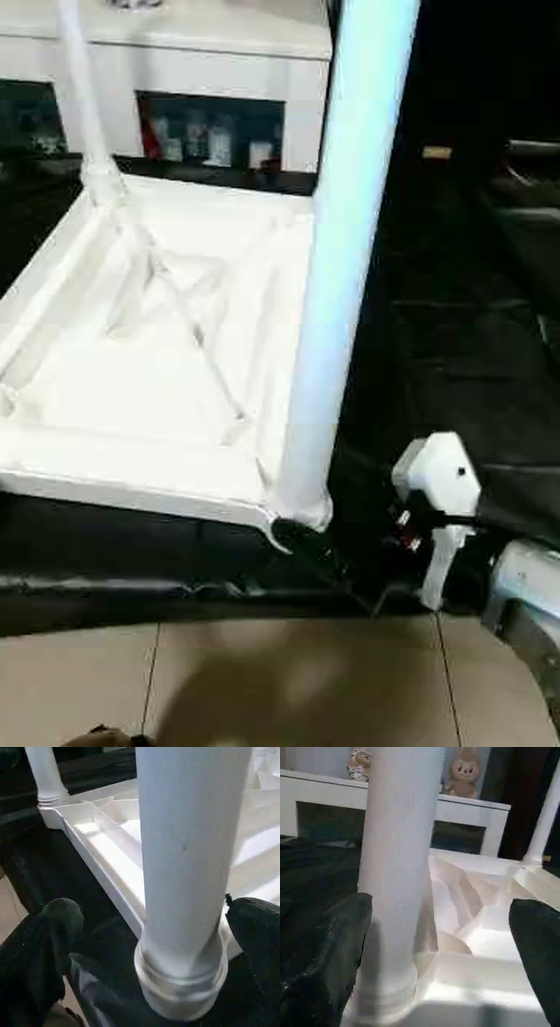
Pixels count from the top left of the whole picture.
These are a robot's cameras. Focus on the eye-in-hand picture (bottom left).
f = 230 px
Estimate the distance from the camera to the point at <164, 762>. In cm, please.

7.2 centimeters

is the camera less than 3 centimeters away from the point at <203, 774>

nope

Check the photo: how much farther is the point at <86, 774> than the point at <213, 868> in cm?

53.3 centimeters

